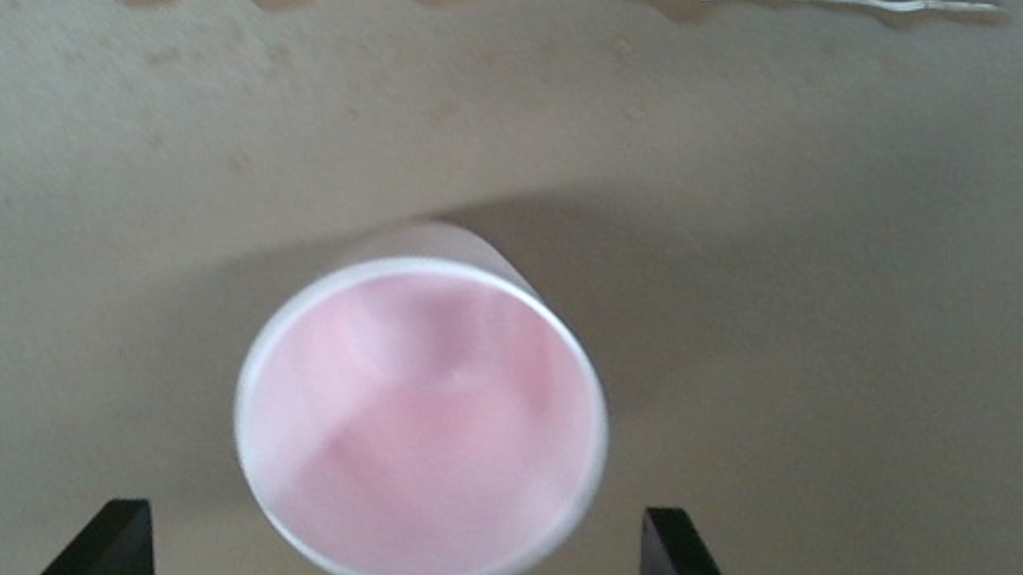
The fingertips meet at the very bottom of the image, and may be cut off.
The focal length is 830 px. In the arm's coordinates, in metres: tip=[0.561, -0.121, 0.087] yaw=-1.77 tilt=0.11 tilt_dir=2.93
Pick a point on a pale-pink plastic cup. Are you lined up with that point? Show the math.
Pale-pink plastic cup: at (423, 410)
Where the gripper would land: (418, 376)
Offset right in the picture ≈ 0.002 m
Offset up in the picture ≈ -0.009 m
Picture right, in the arm's axes = (cos(yaw), sin(yaw)) = (cos(-1.77), sin(-1.77)) = (-0.198, -0.980)
Picture up, in the arm's axes = (-sin(yaw), cos(yaw)) = (0.980, -0.198)
Move = offset right × picture right + offset up × picture up = 0.002 × (-0.198, -0.980) + (-0.009) × (0.980, -0.198) = (-0.009, 0.000) m
Goal = tip + move = (0.561, -0.121) + (-0.009, 0.000) = (0.552, -0.121) m
Distance to move = √((-0.009)² + 0.000²) = 0.009 m
Lined up (within 0.02 m)? 0.009 < 0.02, so yes
